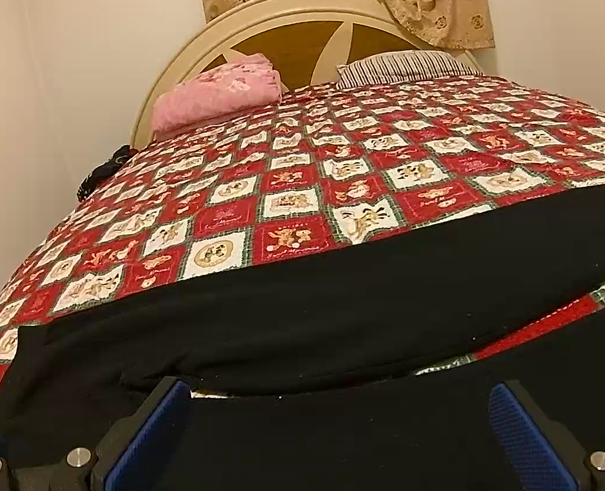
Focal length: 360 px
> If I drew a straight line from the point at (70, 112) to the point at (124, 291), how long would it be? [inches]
77.9 in.
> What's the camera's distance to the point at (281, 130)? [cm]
91.3 cm.
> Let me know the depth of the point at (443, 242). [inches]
11.6 in.
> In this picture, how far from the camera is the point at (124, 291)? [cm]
41.5 cm.
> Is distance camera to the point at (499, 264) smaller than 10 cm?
No.
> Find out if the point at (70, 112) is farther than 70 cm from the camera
Yes.
